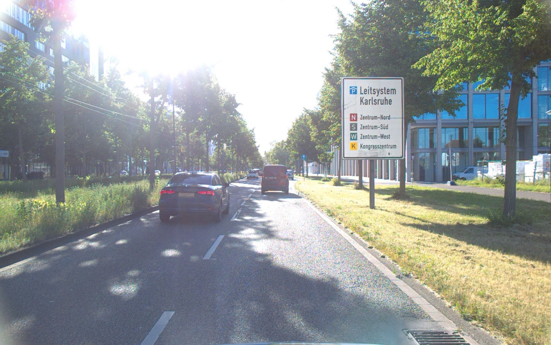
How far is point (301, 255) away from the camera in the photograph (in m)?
8.71

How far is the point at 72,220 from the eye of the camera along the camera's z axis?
400 inches

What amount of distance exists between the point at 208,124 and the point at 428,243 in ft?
105

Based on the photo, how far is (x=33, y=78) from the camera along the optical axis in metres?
31.4

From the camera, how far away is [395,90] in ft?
58.3

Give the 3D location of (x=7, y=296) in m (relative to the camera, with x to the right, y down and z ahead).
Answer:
(-3.33, 1.48, 5.66)

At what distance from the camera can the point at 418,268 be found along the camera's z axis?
23.4ft

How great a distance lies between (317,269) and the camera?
748cm

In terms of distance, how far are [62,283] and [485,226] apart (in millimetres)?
10649

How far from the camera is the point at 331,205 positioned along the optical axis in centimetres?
1893

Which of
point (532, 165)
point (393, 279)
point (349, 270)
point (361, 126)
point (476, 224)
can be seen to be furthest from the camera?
point (532, 165)

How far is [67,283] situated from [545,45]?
36.1ft

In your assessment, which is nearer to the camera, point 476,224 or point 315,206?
point 476,224

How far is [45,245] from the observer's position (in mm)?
8456

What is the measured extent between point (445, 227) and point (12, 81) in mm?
30033

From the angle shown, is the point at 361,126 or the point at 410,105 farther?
the point at 410,105

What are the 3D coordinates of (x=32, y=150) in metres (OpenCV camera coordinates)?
(-28.31, -2.05, 53.00)

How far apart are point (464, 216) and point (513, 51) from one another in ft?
21.3

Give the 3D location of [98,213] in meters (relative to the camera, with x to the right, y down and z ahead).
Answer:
(-4.61, 1.06, 11.75)

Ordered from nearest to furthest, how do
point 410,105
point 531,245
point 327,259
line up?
point 327,259, point 531,245, point 410,105

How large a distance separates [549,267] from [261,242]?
5542mm

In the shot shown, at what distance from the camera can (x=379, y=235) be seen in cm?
1060
